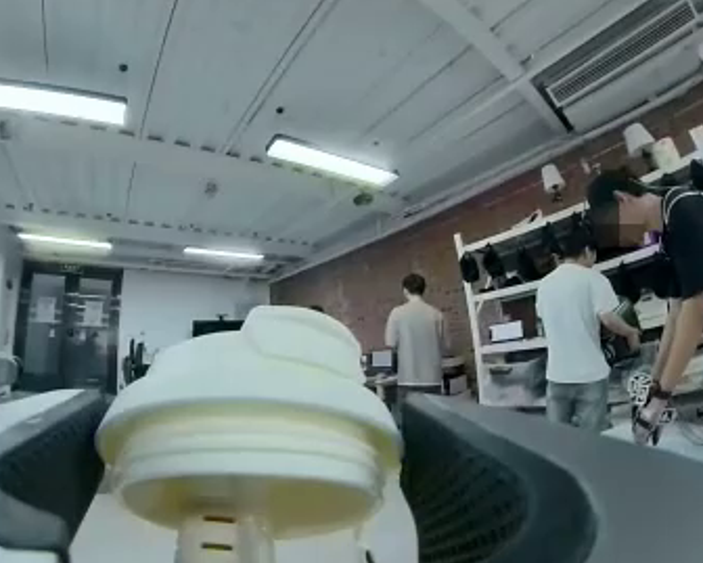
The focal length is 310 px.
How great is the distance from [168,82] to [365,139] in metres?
1.739

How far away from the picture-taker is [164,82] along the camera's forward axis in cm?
159.9

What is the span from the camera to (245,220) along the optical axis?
13.529ft

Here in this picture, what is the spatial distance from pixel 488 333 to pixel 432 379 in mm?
707

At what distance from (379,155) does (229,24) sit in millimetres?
1955

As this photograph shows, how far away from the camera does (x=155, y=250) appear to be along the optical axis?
426.5cm

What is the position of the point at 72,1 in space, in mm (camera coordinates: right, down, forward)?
(-1339, -1466, 825)

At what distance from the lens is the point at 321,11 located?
1.422 m

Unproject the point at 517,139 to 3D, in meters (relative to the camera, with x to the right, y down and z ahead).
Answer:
(1.720, -1.337, 2.990)

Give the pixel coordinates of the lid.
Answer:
(247, 423)

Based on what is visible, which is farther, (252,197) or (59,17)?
(252,197)

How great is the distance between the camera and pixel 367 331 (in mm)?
4495

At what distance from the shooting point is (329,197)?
11.557 ft

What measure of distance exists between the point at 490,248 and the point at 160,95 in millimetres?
2791

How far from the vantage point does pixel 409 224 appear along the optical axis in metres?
3.983

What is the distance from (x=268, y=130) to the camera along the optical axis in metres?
2.370

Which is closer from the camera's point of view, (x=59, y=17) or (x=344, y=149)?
(x=59, y=17)

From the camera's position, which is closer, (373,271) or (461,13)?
(461,13)
